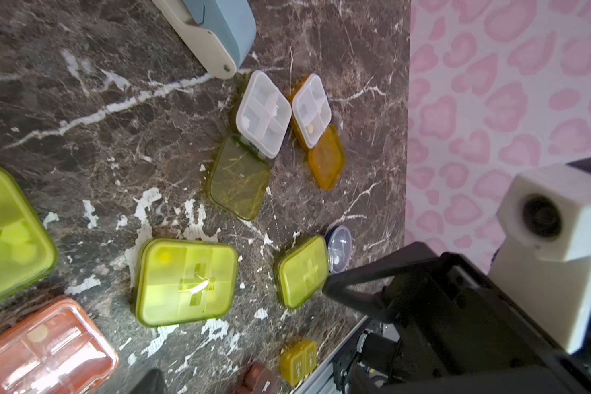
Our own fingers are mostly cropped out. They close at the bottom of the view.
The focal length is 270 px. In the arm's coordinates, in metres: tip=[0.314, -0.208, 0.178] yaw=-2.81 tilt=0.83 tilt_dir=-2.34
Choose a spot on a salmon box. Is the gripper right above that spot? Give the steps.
Salmon box: pixel (37, 368)
Going straight down, the gripper lands at: (108, 277)
Offset right in the image ~ -0.049 m
Offset up in the image ~ -0.042 m
Image right, in the arm's axes = (cos(yaw), sin(yaw)) = (cos(-2.81), sin(-2.81)) = (-0.946, -0.326)
Image up, in the arm's axes = (-sin(yaw), cos(yaw)) = (0.326, -0.946)
Move = offset right * image right + offset up * image up = -0.049 * (-0.946, -0.326) + (-0.042) * (0.326, -0.946) = (0.033, 0.056) m
New position = tip + move = (0.314, -0.208) + (0.033, 0.056) = (0.347, -0.152) m
Length of the move = sqrt(0.033**2 + 0.056**2) = 0.065 m
Lined up (within 0.02 m)? 0.065 >= 0.02, so no
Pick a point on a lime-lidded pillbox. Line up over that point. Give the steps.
Lime-lidded pillbox: pixel (263, 114)
Going straight down, the gripper lands at: (108, 277)
Offset right in the image ~ 0.153 m
Offset up in the image ~ 0.139 m
Image right, in the arm's axes = (cos(yaw), sin(yaw)) = (cos(-2.81), sin(-2.81)) = (-0.946, -0.326)
Image up, in the arm's axes = (-sin(yaw), cos(yaw)) = (0.326, -0.946)
Move = offset right * image right + offset up * image up = 0.153 * (-0.946, -0.326) + 0.139 * (0.326, -0.946) = (-0.099, -0.181) m
New position = tip + move = (0.314, -0.208) + (-0.099, -0.181) = (0.215, -0.389) m
Length of the move = sqrt((-0.099)**2 + (-0.181)**2) = 0.206 m
Lined up to begin with (within 0.02 m)? 0.206 >= 0.02, so no
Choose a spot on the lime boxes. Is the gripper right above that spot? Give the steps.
Lime boxes: pixel (186, 282)
Going straight down, the gripper lands at: (108, 277)
Offset right in the image ~ 0.056 m
Offset up in the image ~ -0.011 m
Image right, in the arm's axes = (cos(yaw), sin(yaw)) = (cos(-2.81), sin(-2.81)) = (-0.946, -0.326)
Image up, in the arm's axes = (-sin(yaw), cos(yaw)) = (0.326, -0.946)
Move = offset right * image right + offset up * image up = 0.056 * (-0.946, -0.326) + (-0.011) * (0.326, -0.946) = (-0.057, -0.008) m
New position = tip + move = (0.314, -0.208) + (-0.057, -0.008) = (0.257, -0.216) m
Length of the move = sqrt((-0.057)**2 + (-0.008)**2) = 0.058 m
Lined up (within 0.02 m)? 0.058 >= 0.02, so no
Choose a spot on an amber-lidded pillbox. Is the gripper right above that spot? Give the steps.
Amber-lidded pillbox: pixel (311, 105)
Going straight down, the gripper lands at: (108, 277)
Offset right in the image ~ 0.236 m
Offset up in the image ~ 0.164 m
Image right, in the arm's axes = (cos(yaw), sin(yaw)) = (cos(-2.81), sin(-2.81)) = (-0.946, -0.326)
Image up, in the arm's axes = (-sin(yaw), cos(yaw)) = (0.326, -0.946)
Move = offset right * image right + offset up * image up = 0.236 * (-0.946, -0.326) + 0.164 * (0.326, -0.946) = (-0.170, -0.232) m
New position = tip + move = (0.314, -0.208) + (-0.170, -0.232) = (0.144, -0.440) m
Length of the move = sqrt((-0.170)**2 + (-0.232)**2) = 0.288 m
Lined up (within 0.02 m)? 0.288 >= 0.02, so no
